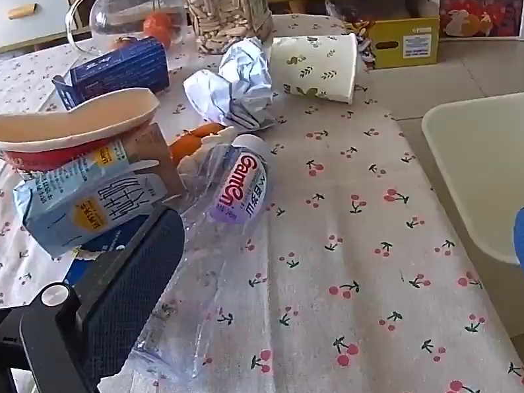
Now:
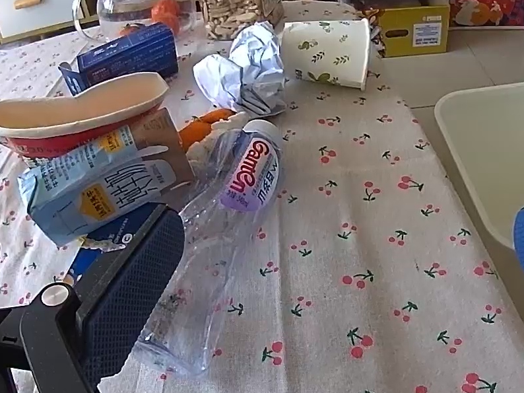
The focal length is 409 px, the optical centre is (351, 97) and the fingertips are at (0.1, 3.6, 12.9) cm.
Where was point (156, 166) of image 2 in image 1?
[147, 179]
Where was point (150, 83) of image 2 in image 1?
[142, 99]
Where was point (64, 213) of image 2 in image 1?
[58, 224]
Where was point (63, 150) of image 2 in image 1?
[57, 164]
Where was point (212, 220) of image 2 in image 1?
[202, 232]
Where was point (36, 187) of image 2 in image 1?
[31, 199]
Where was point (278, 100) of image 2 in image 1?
[266, 114]
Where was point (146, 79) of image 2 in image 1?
[137, 95]
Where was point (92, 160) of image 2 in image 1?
[85, 173]
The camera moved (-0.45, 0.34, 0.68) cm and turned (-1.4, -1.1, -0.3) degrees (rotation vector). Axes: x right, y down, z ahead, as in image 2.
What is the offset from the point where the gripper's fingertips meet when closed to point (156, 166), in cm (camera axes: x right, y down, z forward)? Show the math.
Same point in image 1: (147, 179)
Lens distortion: too large to triangulate
Depth by eye: about 24.3 cm
Right of the camera: about -12.8 cm
Down from the camera: about 4.5 cm
From the fingertips = (right, down, depth) - fingertips = (-12.8, 4.5, 24.3) - (0.1, 3.6, 12.9) = (-12.9, 0.9, 11.4) cm
Between the fingers? no
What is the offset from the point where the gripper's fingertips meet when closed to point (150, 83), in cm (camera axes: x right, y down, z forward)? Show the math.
Same point in image 1: (142, 99)
Lens distortion: too large to triangulate
Depth by eye: about 25.9 cm
Right of the camera: about -13.9 cm
Down from the camera: about -0.9 cm
From the fingertips = (right, down, depth) - fingertips = (-13.9, -0.9, 25.9) - (0.1, 3.6, 12.9) = (-14.0, -4.5, 13.0) cm
Between the fingers? no
